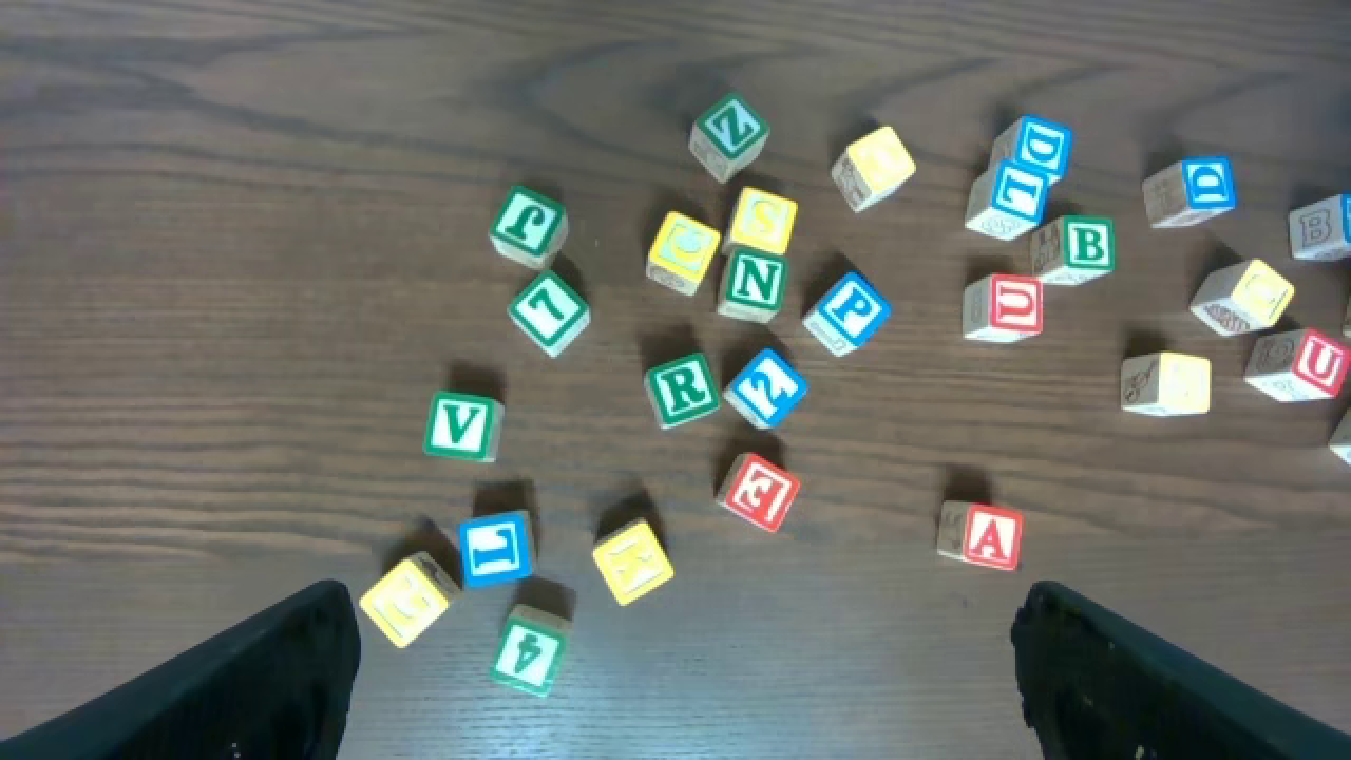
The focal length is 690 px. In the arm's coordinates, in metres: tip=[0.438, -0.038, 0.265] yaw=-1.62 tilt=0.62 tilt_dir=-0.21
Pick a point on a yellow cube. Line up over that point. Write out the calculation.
Yellow cube: pixel (630, 558)
Going straight down, the gripper lands at: (619, 528)
Gap right in the image ≈ 0.006 m
Gap up in the image ≈ -0.014 m
Image right, in the arm's axes = (cos(yaw), sin(yaw)) = (cos(-1.62), sin(-1.62)) = (-0.049, -0.999)
Image up, in the arm's axes = (-sin(yaw), cos(yaw)) = (0.999, -0.049)
Move = gap right · image right + gap up · image up = 0.006 · (-0.049, -0.999) + (-0.014) · (0.999, -0.049) = (-0.014, -0.005) m
Target = tip + move = (0.438, -0.038) + (-0.014, -0.005) = (0.424, -0.043) m
Length of the move = √((-0.014)² + (-0.005)²) = 0.015 m
Lined up to begin with (within 0.02 m)? 0.015 < 0.02, so yes
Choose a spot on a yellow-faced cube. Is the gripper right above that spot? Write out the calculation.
Yellow-faced cube: pixel (767, 212)
Going straight down, the gripper lands at: (619, 528)
Gap right in the image ≈ 0.073 m
Gap up in the image ≈ 0.163 m
Image right, in the arm's axes = (cos(yaw), sin(yaw)) = (cos(-1.62), sin(-1.62)) = (-0.049, -0.999)
Image up, in the arm's axes = (-sin(yaw), cos(yaw)) = (0.999, -0.049)
Move = gap right · image right + gap up · image up = 0.073 · (-0.049, -0.999) + 0.163 · (0.999, -0.049) = (0.159, -0.081) m
Target = tip + move = (0.438, -0.038) + (0.159, -0.081) = (0.597, -0.119) m
Length of the move = √(0.159² + (-0.081)²) = 0.178 m
Lined up (within 0.02 m)? 0.178 ≥ 0.02, so no
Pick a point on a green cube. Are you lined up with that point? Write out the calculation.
Green cube: pixel (682, 389)
Going straight down, the gripper lands at: (619, 528)
Gap right in the image ≈ 0.030 m
Gap up in the image ≈ 0.069 m
Image right, in the arm's axes = (cos(yaw), sin(yaw)) = (cos(-1.62), sin(-1.62)) = (-0.049, -0.999)
Image up, in the arm's axes = (-sin(yaw), cos(yaw)) = (0.999, -0.049)
Move = gap right · image right + gap up · image up = 0.030 · (-0.049, -0.999) + 0.069 · (0.999, -0.049) = (0.067, -0.033) m
Target = tip + move = (0.438, -0.038) + (0.067, -0.033) = (0.505, -0.071) m
Length of the move = √(0.067² + (-0.033)²) = 0.075 m
Lined up (within 0.02 m)? 0.075 ≥ 0.02, so no
